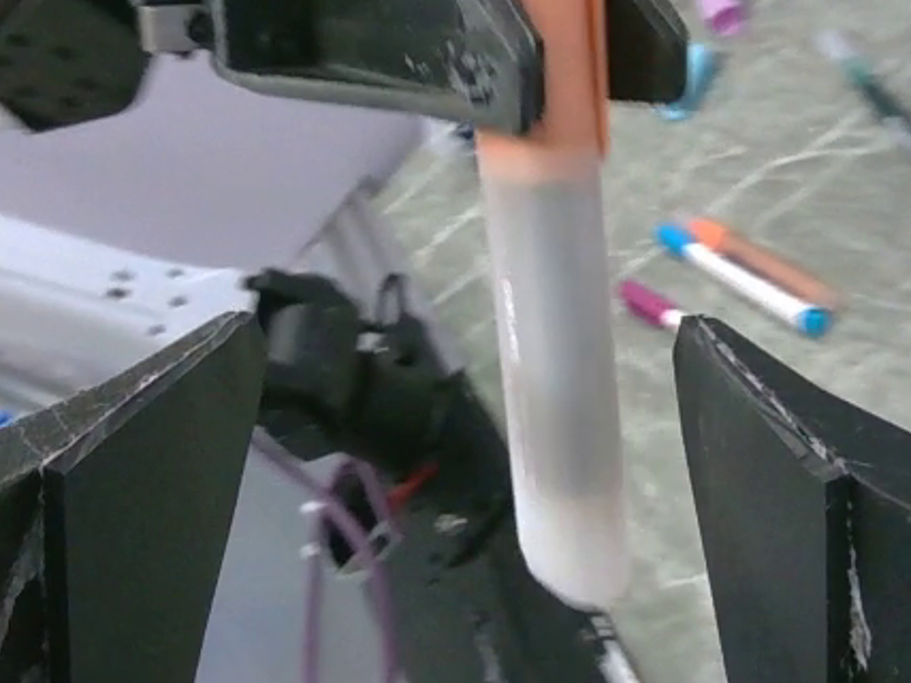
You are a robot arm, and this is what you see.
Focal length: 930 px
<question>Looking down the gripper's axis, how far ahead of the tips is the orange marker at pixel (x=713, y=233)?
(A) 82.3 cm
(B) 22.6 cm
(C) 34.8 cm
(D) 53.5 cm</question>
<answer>(B) 22.6 cm</answer>
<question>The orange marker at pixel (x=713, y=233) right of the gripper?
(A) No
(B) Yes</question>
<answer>(B) Yes</answer>
